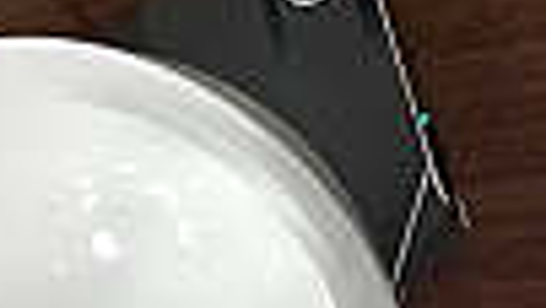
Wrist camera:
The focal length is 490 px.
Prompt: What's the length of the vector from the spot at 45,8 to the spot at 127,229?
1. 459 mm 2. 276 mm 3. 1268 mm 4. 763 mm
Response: 4

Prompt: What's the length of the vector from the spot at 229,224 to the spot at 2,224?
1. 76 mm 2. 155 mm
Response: 1

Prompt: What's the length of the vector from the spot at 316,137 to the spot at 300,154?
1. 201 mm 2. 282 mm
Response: 2

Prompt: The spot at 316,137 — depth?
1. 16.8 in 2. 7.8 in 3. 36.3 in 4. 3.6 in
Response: 1

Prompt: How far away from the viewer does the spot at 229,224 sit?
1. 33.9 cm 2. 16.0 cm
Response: 2

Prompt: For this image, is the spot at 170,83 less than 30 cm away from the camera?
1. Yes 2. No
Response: 1

